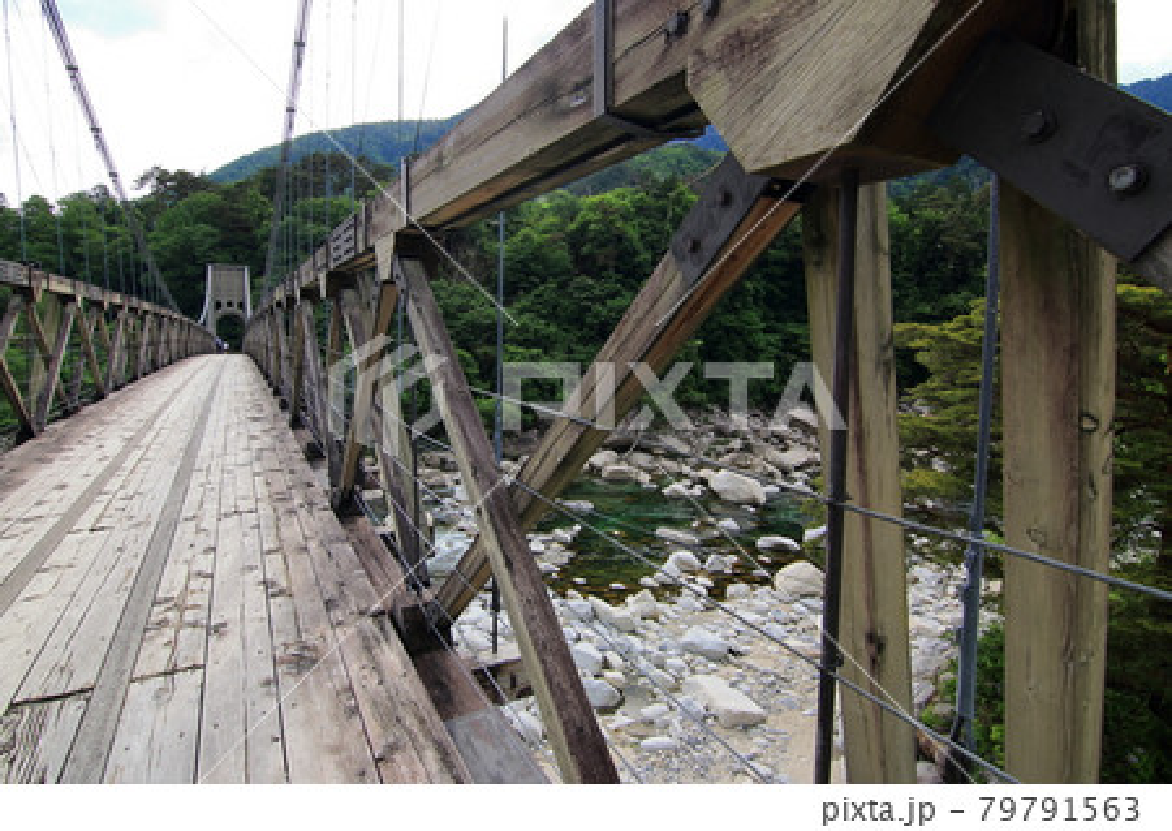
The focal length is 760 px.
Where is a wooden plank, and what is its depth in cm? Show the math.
Position in the image: (865, 488)
Opposite edges: (834, 191), (886, 780)
Size in the image = √((886 - 834)² + (780 - 191)²) = 591 px
Actual size ≈ 122.5 cm
Depth = focal length · actual size / size in the image = 760 · 122.5 / 591 = 157.5 cm
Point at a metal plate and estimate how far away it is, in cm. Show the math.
Position in the image: (714, 217)
Opposite edges: (681, 269), (746, 173)
Size in the image = √((746 - 681)² + (269 - 173)²) = 116 px
Actual size ≈ 24.8 cm
Depth = focal length · actual size / size in the image = 760 · 24.8 / 116 = 162.5 cm
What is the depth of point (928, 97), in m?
1.329
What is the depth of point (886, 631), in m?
1.568
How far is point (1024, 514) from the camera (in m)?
1.398
